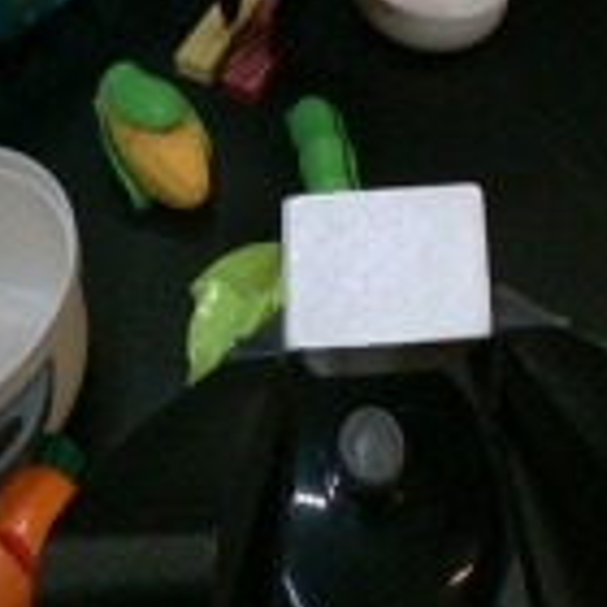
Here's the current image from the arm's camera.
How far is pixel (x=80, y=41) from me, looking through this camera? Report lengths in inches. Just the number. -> 17.9
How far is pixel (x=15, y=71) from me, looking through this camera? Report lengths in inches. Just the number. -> 17.2
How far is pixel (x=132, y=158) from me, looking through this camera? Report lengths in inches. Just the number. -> 14.3
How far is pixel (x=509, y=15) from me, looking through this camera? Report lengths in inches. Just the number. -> 18.7
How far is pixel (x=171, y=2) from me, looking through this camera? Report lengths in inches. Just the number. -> 18.8
